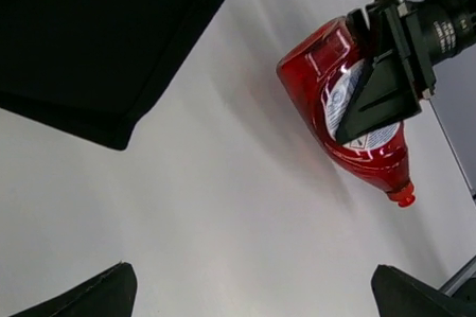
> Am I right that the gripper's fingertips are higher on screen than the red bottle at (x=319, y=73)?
no
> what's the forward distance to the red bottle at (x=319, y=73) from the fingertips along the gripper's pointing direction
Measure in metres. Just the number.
0.273
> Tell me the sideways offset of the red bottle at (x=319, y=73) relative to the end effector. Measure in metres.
0.055 right
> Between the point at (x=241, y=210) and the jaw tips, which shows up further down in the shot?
the jaw tips
